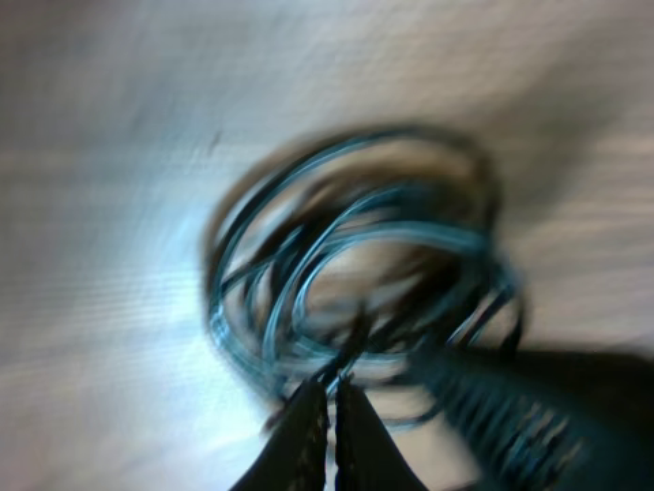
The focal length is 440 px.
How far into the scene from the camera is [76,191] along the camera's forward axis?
0.13 meters

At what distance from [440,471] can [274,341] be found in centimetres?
25.6

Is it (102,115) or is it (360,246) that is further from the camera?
(360,246)

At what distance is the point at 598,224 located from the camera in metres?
0.22

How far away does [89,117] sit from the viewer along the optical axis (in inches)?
4.53

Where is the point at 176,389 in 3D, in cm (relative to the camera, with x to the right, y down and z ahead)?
(-6.6, 6.3, 19.5)

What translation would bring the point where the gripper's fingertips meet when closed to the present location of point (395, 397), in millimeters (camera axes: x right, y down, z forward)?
(38, 52, 155)

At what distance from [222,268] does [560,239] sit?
0.16 m

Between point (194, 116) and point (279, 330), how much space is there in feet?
0.32

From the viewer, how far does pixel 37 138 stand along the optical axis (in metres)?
0.11

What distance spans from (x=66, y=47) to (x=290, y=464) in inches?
4.11

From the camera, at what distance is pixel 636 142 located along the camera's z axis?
18.7 centimetres

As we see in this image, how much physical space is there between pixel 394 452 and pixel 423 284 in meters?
0.14

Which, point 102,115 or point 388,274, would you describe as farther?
point 388,274

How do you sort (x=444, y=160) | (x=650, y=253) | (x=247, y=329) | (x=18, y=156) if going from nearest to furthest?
1. (x=18, y=156)
2. (x=444, y=160)
3. (x=247, y=329)
4. (x=650, y=253)

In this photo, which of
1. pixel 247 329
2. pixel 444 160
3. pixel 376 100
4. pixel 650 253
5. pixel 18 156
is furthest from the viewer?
pixel 650 253

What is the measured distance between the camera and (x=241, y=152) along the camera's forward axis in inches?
5.29

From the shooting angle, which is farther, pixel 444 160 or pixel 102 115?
pixel 444 160

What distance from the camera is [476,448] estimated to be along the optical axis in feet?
0.49

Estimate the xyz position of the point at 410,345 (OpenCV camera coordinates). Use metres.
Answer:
(0.042, 0.050, 0.221)

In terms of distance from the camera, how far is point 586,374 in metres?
0.14

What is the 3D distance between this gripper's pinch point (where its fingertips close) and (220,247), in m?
0.08

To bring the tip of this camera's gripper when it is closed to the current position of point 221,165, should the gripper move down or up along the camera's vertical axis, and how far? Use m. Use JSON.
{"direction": "up", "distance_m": 0.058}

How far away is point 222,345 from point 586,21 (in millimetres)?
178

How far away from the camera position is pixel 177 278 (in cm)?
15.7

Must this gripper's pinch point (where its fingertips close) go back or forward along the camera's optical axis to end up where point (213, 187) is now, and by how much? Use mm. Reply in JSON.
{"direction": "forward", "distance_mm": 44}

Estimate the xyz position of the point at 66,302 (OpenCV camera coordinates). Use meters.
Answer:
(-0.087, 0.019, 0.149)
